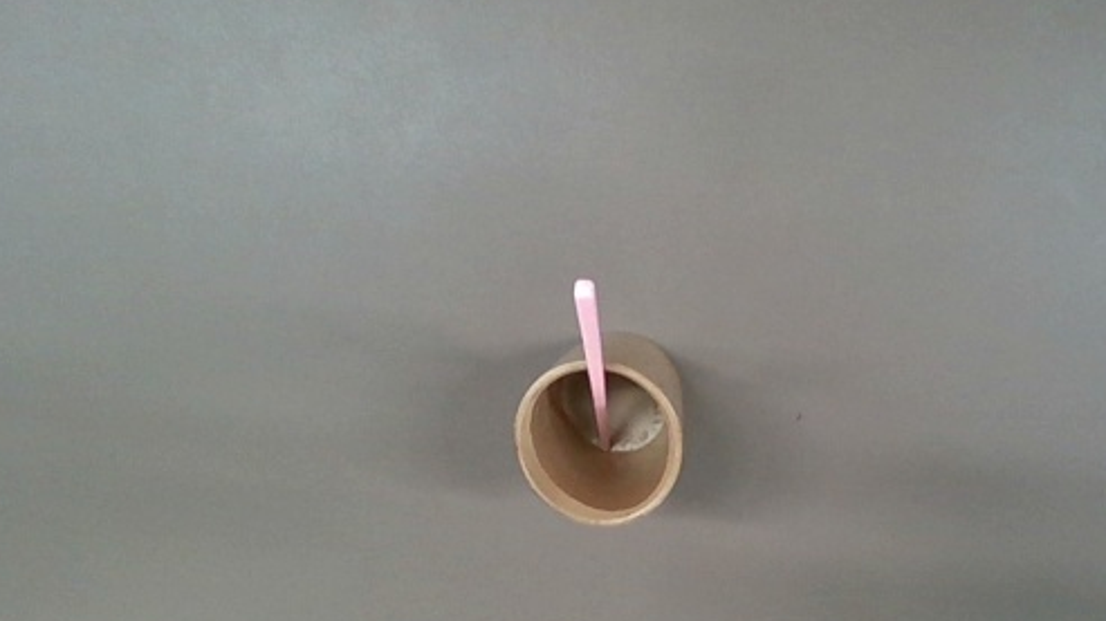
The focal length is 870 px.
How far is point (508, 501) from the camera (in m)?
0.557
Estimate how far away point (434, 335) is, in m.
0.538
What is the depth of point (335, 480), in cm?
55.9
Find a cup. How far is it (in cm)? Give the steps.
Position in the image: (597, 487)
Edges: (517, 429), (683, 429)
Apparent size = 683 - 517 = 166 px
Real size ~ 8.1 cm
Depth = focal length * real size / apparent size = 870 * 8.1 / 166 = 42.5 cm
